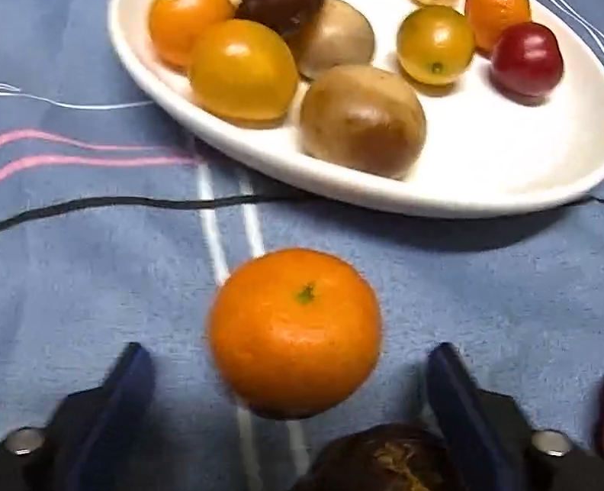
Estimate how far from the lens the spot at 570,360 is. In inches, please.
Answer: 5.5 in.
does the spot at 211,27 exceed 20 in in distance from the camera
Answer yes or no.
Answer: no
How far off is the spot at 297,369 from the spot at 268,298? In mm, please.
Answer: The distance is about 18 mm.
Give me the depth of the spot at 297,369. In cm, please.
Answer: It's about 10.4 cm away.
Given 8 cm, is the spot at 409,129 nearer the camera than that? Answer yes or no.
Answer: no
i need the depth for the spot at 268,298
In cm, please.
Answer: Close to 10.8 cm.
